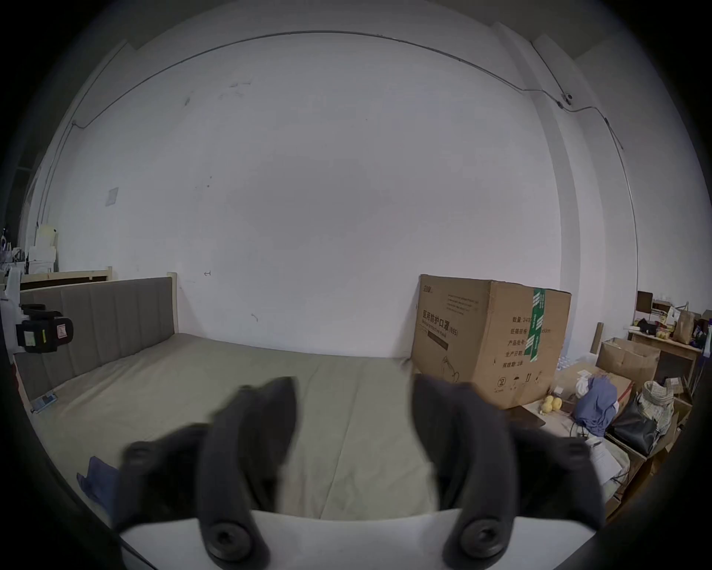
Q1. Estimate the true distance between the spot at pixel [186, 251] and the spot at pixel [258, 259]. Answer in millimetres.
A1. about 529 millimeters

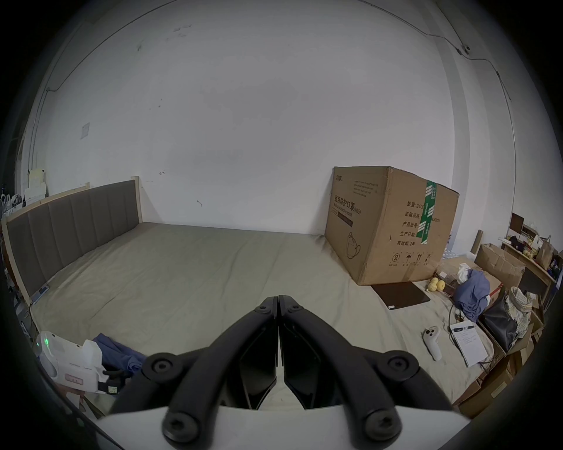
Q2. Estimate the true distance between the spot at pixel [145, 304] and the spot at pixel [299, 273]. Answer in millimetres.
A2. about 612 millimeters

